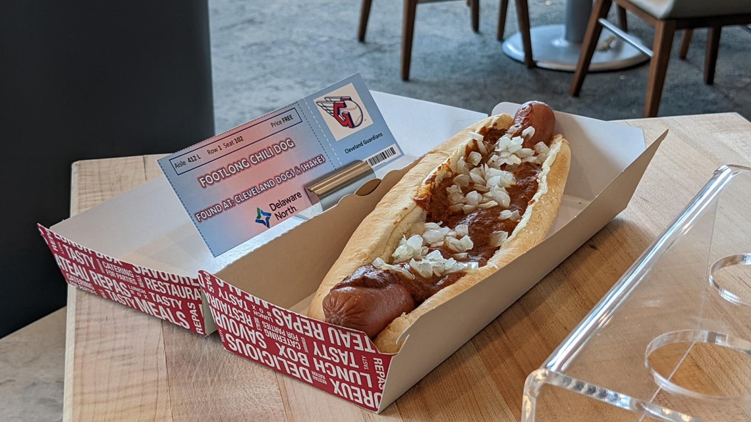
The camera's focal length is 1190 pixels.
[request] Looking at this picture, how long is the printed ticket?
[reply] 13.6 cm
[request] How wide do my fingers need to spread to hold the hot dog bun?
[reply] 8.1 cm
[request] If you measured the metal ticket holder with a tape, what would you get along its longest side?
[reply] 5.8 cm
